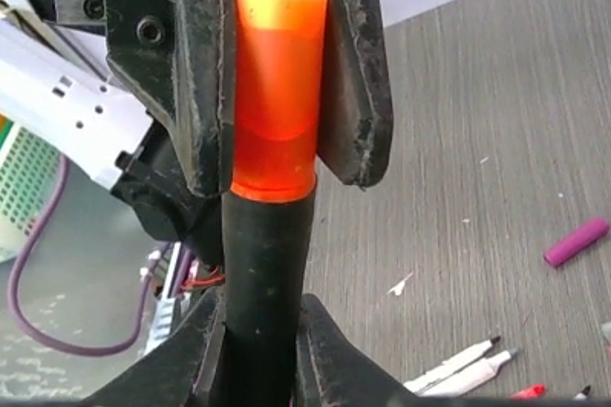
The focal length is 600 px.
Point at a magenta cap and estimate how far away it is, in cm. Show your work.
Position in the image: (576, 240)
Opposite edges: (547, 260), (607, 221)
Apparent span = sqrt((607 - 547)^2 + (260 - 221)^2) = 72 px
Real span: about 4.3 cm
Distance = focal length * real span / apparent span = 600 * 4.3 / 72 = 35.8 cm
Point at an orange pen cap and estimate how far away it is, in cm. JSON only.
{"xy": [280, 14], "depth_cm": 8.4}
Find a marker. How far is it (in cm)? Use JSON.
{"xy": [464, 358], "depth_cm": 37.2}
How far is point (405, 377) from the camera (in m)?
0.395
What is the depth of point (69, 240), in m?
0.724
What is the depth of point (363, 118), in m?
0.089
